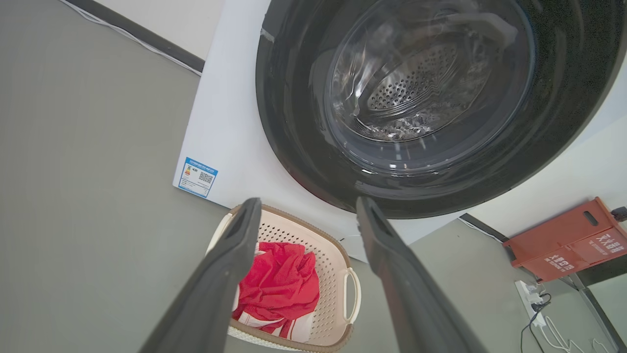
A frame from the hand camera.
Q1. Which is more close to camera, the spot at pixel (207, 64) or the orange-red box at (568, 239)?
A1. the spot at pixel (207, 64)

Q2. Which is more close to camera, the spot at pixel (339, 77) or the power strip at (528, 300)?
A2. the spot at pixel (339, 77)

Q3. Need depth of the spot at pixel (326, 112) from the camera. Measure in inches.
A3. 16.0 in

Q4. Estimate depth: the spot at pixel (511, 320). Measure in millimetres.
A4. 1079 mm

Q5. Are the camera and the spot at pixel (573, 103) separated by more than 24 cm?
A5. yes

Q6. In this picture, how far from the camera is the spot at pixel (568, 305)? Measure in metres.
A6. 1.524 m

